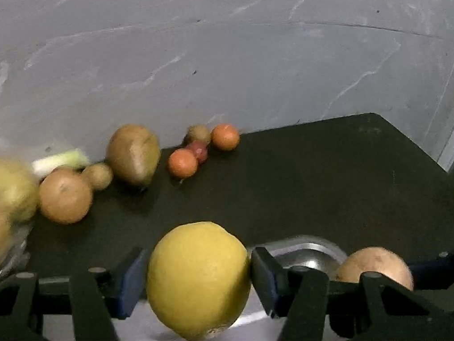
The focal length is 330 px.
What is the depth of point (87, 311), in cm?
7.6
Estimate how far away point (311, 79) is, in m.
0.397
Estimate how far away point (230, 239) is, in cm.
14.3
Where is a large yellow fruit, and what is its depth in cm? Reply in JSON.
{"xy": [197, 279], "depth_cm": 12.8}
